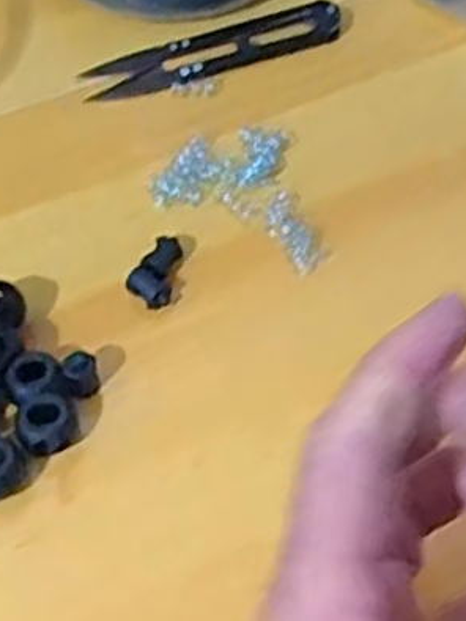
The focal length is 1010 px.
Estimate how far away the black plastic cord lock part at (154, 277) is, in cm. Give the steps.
Endpoints: (178, 238), (132, 294)
Actual span: about 2.3 cm
Span in pixels = sqrt((178 - 132)^2 + (294 - 238)^2) = 72 px
Depth = focal length * actual span / span in pixels = 1010 * 2.3 / 72 = 32.3 cm
